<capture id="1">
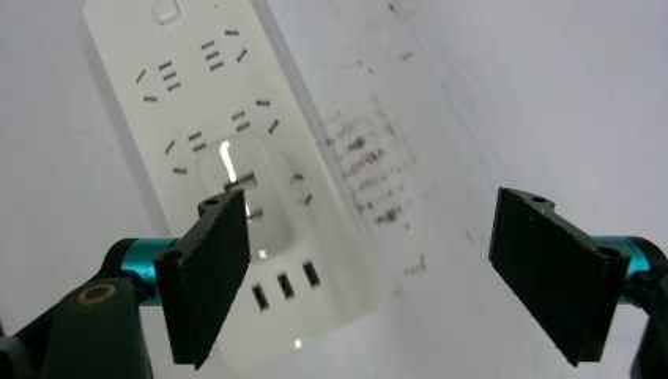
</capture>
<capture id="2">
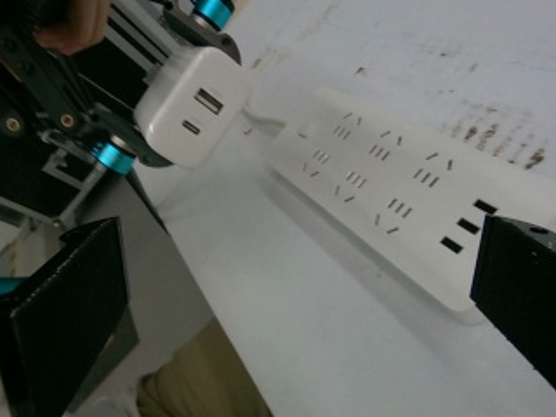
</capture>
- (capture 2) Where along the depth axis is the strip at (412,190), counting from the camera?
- 25 cm
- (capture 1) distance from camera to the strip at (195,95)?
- 18 cm
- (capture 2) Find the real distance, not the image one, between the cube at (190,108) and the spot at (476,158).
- 18 cm
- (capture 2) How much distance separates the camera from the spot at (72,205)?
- 224 cm
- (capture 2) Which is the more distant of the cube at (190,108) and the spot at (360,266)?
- The spot at (360,266)
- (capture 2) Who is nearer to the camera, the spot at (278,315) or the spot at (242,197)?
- The spot at (278,315)
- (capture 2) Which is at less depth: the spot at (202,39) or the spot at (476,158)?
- The spot at (202,39)
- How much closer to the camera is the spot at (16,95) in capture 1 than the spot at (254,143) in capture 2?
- 20 cm
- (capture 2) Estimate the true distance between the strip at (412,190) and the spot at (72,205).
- 240 cm
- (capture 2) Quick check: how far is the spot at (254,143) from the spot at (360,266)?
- 19 cm
